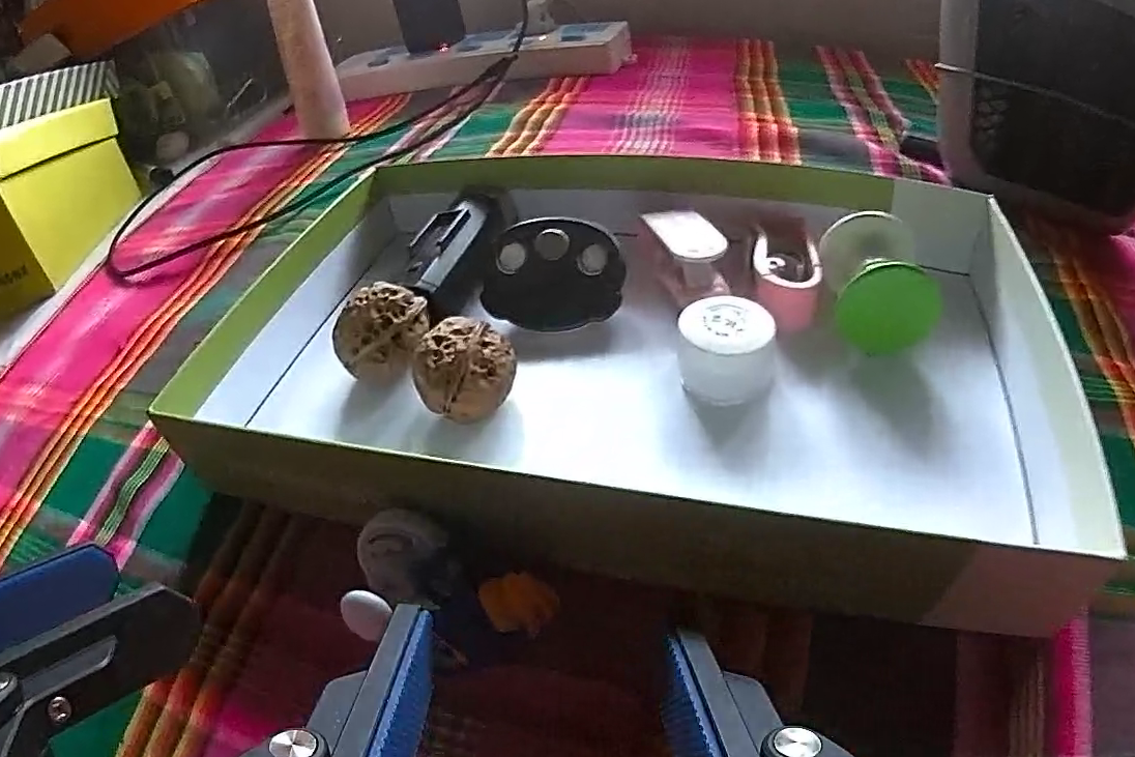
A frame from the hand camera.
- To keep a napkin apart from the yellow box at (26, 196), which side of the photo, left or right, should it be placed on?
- Right
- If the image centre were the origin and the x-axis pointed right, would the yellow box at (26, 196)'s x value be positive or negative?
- Negative
